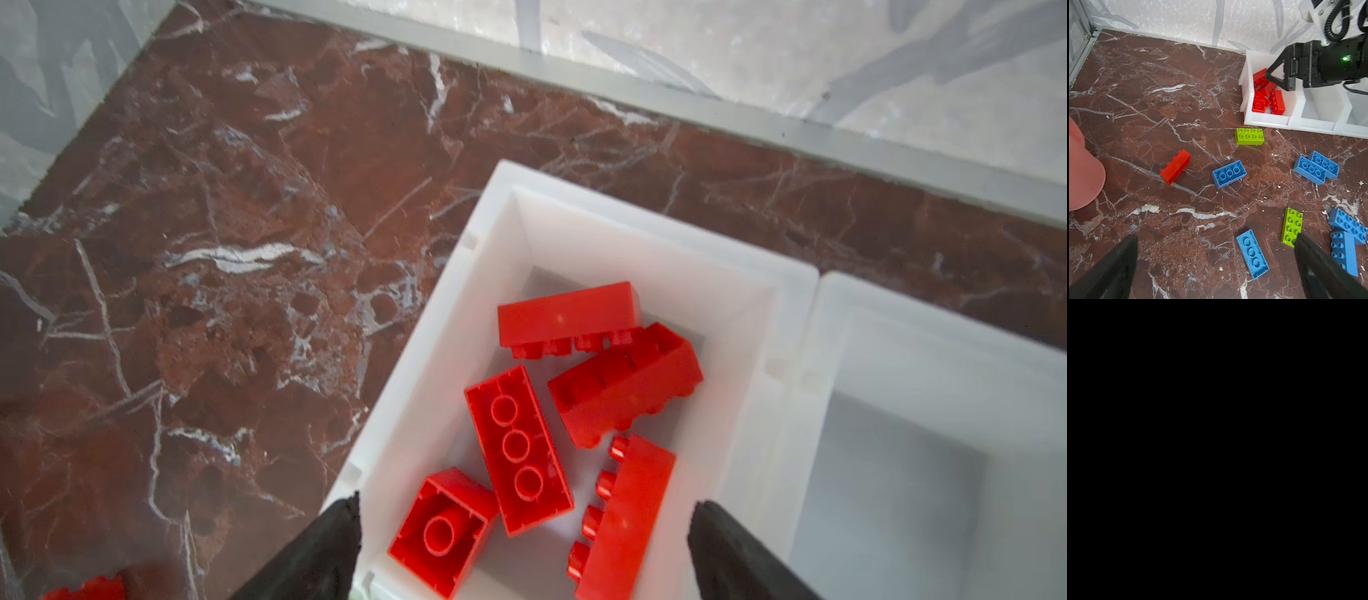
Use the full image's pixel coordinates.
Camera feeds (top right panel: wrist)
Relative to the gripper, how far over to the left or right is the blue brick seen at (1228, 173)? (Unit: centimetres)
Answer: Right: 3.0 cm.
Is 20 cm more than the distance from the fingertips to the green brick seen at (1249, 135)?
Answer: No.
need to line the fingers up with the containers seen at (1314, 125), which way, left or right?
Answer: Right.
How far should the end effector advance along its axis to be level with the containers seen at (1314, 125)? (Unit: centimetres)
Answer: 32.5 cm.
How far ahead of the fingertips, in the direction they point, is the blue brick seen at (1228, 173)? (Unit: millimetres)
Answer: 226 mm.
